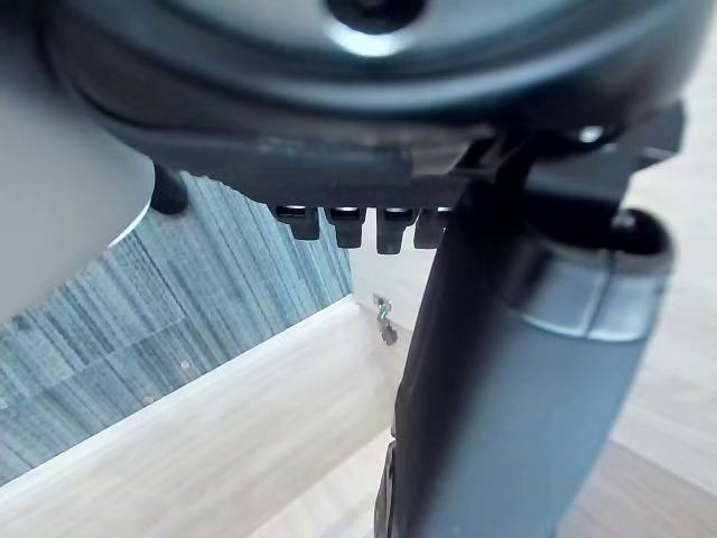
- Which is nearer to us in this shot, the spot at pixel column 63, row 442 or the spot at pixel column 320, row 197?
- The spot at pixel column 320, row 197.
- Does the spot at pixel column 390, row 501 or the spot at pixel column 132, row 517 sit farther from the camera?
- The spot at pixel column 132, row 517.
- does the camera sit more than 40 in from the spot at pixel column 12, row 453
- No.
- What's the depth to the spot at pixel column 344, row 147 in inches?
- 2.0 in.
